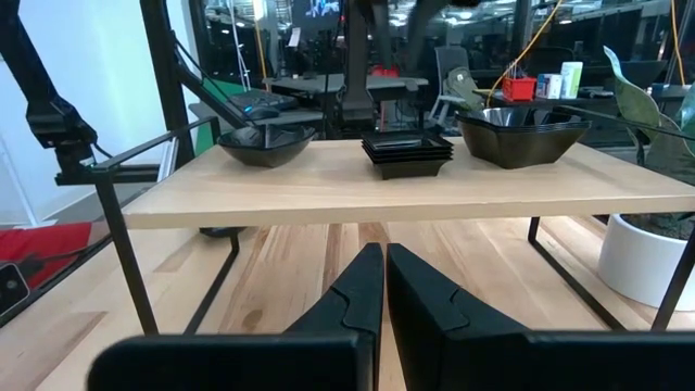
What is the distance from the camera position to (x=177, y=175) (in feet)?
1.02

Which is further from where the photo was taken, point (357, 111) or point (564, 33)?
point (564, 33)

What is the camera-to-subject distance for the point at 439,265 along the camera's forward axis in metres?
0.43

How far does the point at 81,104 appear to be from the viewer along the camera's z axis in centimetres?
244.9

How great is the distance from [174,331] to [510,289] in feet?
1.16

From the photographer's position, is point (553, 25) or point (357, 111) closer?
point (357, 111)

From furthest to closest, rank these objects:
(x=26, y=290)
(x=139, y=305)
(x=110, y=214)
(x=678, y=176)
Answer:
(x=26, y=290) > (x=678, y=176) > (x=139, y=305) > (x=110, y=214)

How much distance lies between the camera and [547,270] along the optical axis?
41.0 cm

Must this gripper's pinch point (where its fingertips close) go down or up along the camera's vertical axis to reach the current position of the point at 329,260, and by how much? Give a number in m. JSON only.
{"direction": "down", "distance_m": 0.063}

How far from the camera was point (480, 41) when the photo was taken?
132.06 inches

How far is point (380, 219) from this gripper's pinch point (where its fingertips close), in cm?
12.7

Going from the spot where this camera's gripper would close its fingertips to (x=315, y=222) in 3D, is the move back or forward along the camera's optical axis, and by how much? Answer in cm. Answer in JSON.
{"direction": "forward", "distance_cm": 12.7}

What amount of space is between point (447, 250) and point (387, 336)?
17.3cm

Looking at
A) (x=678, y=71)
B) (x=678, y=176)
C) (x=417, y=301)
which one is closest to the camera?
(x=417, y=301)

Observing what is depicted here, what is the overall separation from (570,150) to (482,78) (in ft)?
11.76

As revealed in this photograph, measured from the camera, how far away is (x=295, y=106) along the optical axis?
5.690 ft

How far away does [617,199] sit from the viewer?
9.26 inches

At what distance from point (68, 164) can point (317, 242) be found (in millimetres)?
646

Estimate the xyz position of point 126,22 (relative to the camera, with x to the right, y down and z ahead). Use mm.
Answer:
(-1713, -1343, 2678)

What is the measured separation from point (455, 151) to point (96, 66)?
3031mm

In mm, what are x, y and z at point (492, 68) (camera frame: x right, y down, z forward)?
(1415, -1266, 3464)

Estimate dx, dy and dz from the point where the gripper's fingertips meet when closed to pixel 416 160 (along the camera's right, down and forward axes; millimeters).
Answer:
(41, -47, 162)

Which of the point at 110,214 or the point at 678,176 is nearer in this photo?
the point at 110,214

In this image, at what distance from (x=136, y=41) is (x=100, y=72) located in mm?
401

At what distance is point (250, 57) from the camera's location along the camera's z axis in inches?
124.67

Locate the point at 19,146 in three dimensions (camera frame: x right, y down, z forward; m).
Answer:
(-1.930, -0.297, 2.036)

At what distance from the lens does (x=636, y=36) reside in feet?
10.61
